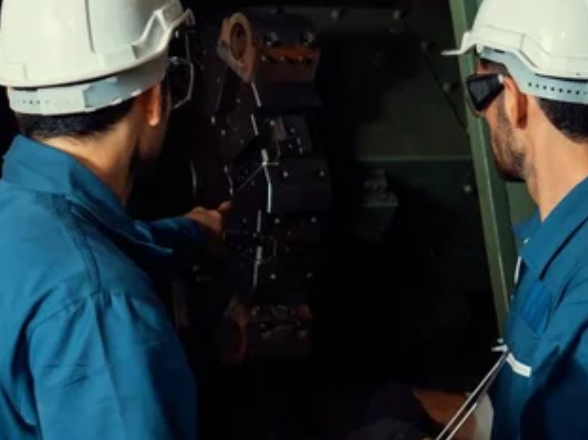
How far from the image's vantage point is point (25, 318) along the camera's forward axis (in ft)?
3.44

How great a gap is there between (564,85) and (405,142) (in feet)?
2.67

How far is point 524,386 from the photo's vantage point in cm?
141

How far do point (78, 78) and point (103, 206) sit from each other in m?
0.16

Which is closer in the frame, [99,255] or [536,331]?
[99,255]

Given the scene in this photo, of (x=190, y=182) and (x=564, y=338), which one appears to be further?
(x=190, y=182)

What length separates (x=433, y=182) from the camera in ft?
7.36

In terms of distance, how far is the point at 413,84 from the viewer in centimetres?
232

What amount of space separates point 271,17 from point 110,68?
718 millimetres

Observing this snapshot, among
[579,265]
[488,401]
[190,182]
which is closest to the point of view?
[579,265]

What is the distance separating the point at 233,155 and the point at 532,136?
0.63m

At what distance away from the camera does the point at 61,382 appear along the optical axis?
1.03 metres

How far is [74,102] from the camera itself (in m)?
1.19

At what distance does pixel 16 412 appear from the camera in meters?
1.11

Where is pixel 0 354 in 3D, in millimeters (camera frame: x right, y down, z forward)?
(-322, 147, 1064)

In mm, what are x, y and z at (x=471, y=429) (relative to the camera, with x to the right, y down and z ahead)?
(298, 352, 1628)

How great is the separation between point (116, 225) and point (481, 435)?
2.49ft

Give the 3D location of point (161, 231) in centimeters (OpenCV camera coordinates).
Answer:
(-23, 2, 167)

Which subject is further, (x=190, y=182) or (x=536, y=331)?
(x=190, y=182)

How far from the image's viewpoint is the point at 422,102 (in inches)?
90.1

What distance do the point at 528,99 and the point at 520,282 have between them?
0.30m

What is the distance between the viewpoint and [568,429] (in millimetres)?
1243

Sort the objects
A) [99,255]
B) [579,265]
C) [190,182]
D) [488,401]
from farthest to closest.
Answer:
[190,182]
[488,401]
[579,265]
[99,255]
